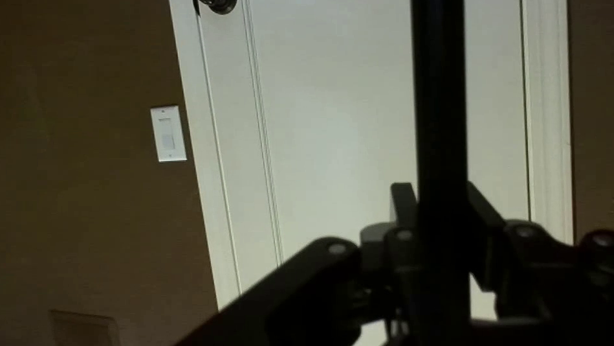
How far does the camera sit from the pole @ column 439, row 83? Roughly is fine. 0.13 meters
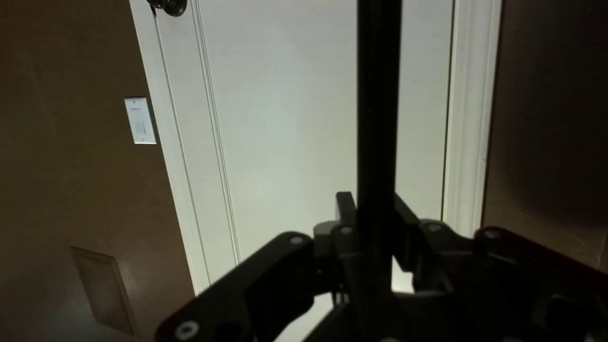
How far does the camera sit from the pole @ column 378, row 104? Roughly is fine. 0.13 meters
